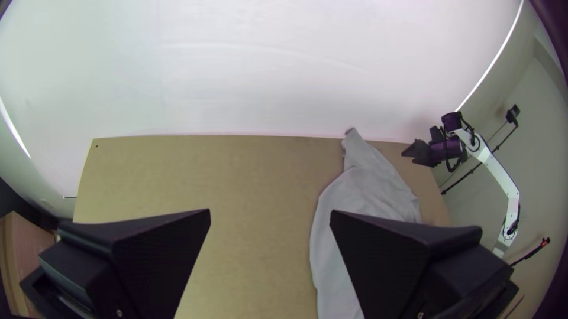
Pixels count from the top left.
From where this photo was taken, how far away is the point at [313, 173]? In millimetres, please. Use a full sentence.
=> Looking through the camera, the point at [313, 173] is about 518 mm away.
Need depth of the point at [418, 111] from the camera. In millimetres, please. Use a full sentence.
=> In camera coordinates, the point at [418, 111] has a depth of 640 mm.
Between the t-shirt at [366, 189] and the point at [158, 129], what's the distance? In millimetres, please. Use a full sentence.
=> The point at [158, 129] lies at a distance from the t-shirt at [366, 189] of about 578 mm.
